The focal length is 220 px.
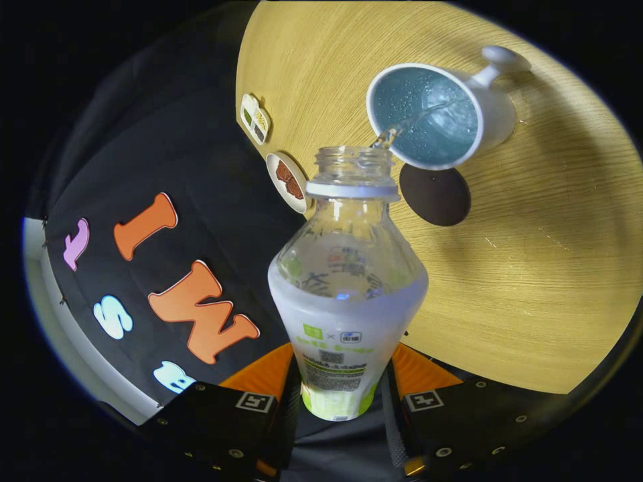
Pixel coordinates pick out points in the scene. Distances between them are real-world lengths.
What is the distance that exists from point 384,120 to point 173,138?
90.4 cm

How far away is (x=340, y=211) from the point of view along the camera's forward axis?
78 millimetres

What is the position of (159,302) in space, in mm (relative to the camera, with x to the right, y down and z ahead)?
(-582, 239, 591)

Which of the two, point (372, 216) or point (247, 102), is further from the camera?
point (247, 102)

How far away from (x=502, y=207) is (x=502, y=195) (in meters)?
0.018

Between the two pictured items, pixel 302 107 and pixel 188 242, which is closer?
pixel 302 107

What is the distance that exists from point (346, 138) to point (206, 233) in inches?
22.31

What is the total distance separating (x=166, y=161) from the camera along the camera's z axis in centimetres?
63.5

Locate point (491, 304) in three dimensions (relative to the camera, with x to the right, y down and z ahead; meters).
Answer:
(0.286, 0.122, 0.276)

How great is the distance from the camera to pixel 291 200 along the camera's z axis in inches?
24.19

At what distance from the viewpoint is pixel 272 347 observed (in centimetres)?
67.3

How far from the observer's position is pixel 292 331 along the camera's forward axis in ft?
0.275

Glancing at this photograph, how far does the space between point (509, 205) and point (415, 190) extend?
133mm

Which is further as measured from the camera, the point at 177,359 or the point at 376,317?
the point at 177,359

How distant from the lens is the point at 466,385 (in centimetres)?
5.8

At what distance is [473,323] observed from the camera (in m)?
0.340

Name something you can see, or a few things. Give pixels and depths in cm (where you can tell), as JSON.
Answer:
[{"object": "dark round coaster", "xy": [436, 195], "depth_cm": 25.2}, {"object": "white cup", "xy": [436, 114], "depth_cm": 16.2}, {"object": "wooden table", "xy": [543, 268]}, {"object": "clear plastic bottle", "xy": [345, 281]}]

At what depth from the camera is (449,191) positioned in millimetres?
231
